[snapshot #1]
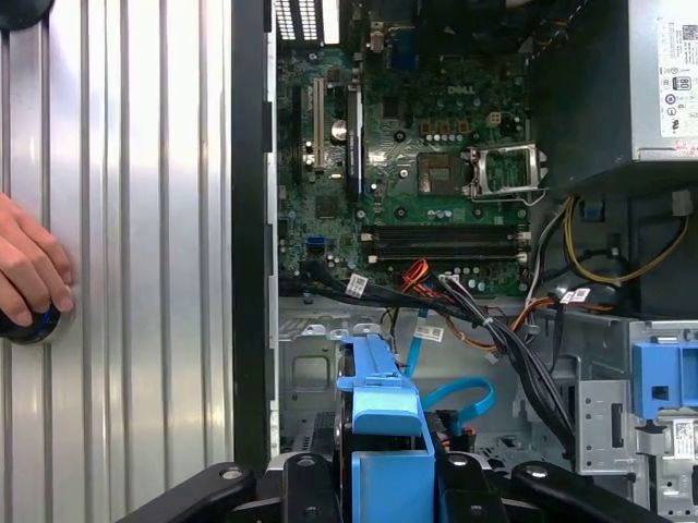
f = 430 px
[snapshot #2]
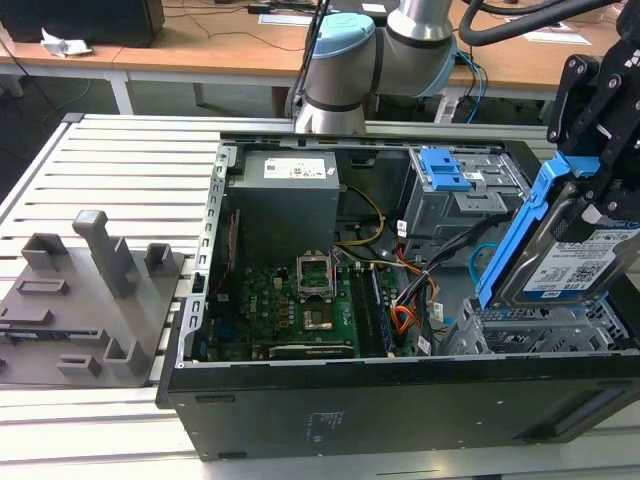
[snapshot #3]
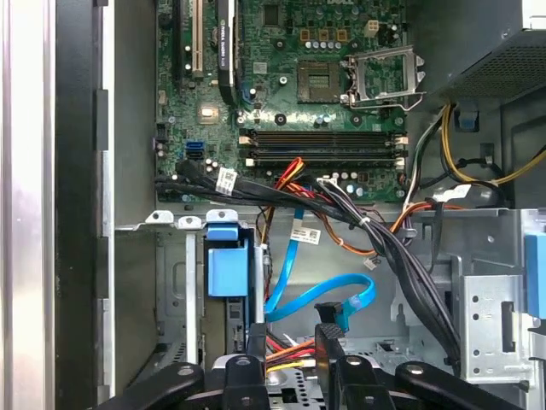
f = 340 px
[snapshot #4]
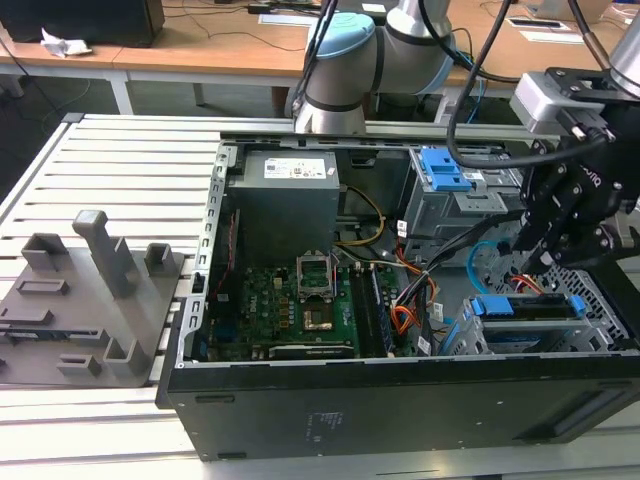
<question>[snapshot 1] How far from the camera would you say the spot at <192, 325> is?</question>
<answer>Along the camera's viewing axis, the spot at <192, 325> is 43.3cm out.</answer>
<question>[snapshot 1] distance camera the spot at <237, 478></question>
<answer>The camera sees the spot at <237, 478> at a depth of 10.4cm.</answer>
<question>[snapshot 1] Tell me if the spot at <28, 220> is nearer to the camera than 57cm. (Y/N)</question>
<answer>Y</answer>
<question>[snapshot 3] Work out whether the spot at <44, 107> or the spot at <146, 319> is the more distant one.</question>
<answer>Of the spot at <44, 107> and the spot at <146, 319>, the camera is farther from the spot at <44, 107>.</answer>
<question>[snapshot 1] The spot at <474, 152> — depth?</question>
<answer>The distance between the lens and the spot at <474, 152> is 41.9cm.</answer>
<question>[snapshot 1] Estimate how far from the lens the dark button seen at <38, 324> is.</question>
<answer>Seen from the camera, the dark button seen at <38, 324> lies at a depth of 39.6cm.</answer>
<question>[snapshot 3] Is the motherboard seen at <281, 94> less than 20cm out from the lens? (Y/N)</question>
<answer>N</answer>
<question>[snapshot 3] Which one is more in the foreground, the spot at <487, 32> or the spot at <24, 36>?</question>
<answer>Between the spot at <24, 36> and the spot at <487, 32>, the nearer to the camera turns out to be the spot at <487, 32>.</answer>
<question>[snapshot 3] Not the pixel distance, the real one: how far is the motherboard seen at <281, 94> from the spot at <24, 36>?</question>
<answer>Between the motherboard seen at <281, 94> and the spot at <24, 36>, the distance is 26.8cm.</answer>
